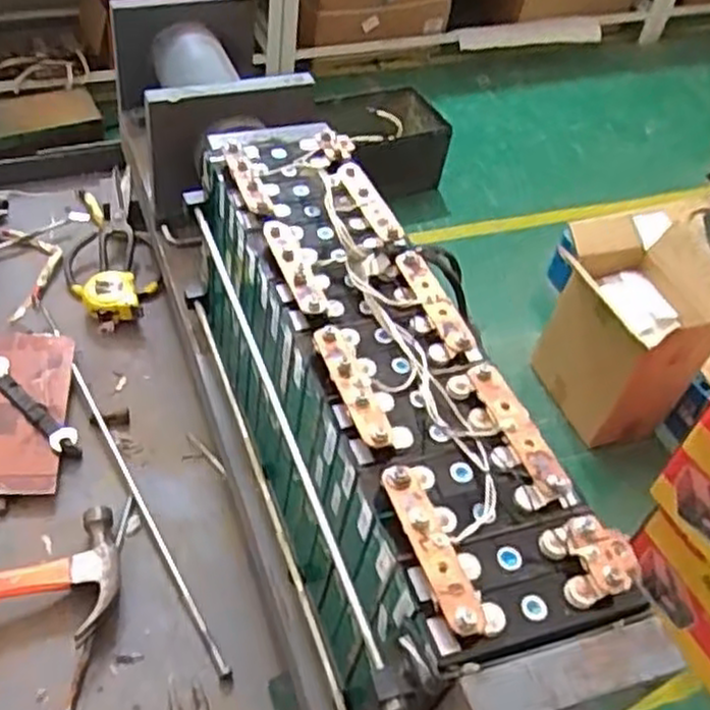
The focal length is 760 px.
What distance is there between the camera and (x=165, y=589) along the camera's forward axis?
0.734 metres

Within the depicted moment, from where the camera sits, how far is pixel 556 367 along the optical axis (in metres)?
1.852

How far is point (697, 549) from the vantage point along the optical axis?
1.374 metres

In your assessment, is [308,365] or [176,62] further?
[176,62]

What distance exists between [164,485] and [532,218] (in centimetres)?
174.6

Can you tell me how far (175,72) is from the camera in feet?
3.348

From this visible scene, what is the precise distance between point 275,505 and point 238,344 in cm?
16.6

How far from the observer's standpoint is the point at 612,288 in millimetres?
1736

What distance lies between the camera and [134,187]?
1041 mm

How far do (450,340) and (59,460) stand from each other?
1.507 ft

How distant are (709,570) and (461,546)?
106.5 centimetres

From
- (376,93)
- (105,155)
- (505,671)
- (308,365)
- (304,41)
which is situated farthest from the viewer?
(304,41)

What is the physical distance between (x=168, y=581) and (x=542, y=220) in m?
1.861

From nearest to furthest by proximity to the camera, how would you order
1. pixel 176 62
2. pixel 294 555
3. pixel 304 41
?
pixel 294 555 → pixel 176 62 → pixel 304 41

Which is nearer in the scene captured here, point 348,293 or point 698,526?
point 348,293

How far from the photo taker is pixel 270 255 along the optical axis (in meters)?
0.625

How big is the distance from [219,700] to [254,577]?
118mm

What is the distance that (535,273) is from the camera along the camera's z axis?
213.9cm

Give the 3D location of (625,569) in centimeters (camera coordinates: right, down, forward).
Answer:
(15.2, 12.2, 47.0)

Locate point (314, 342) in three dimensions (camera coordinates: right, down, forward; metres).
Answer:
(-0.032, -0.010, 0.559)

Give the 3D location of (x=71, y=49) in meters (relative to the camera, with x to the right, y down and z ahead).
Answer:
(-0.939, -1.013, 2.377)

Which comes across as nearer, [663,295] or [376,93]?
[663,295]

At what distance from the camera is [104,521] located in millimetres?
735
